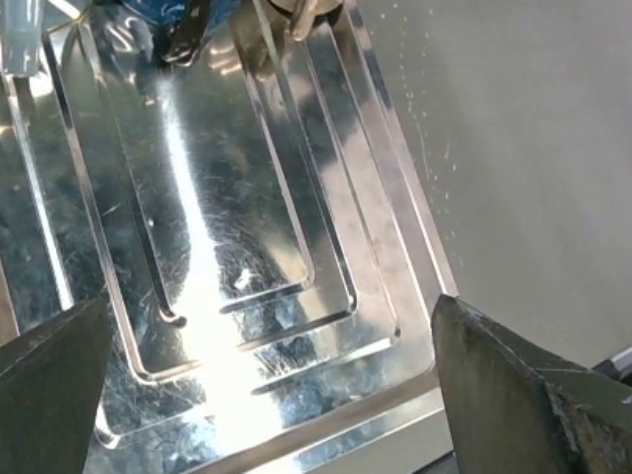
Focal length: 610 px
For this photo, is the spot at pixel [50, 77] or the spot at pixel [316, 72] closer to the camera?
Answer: spot at pixel [50, 77]
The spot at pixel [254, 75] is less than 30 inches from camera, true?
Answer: yes
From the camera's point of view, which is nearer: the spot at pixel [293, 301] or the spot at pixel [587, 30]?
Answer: spot at pixel [293, 301]
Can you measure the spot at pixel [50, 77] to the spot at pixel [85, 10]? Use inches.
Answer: 1.6
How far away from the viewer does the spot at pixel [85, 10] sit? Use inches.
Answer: 12.0
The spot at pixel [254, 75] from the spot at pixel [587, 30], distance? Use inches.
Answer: 12.7
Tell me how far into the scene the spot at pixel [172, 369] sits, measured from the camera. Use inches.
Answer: 11.3
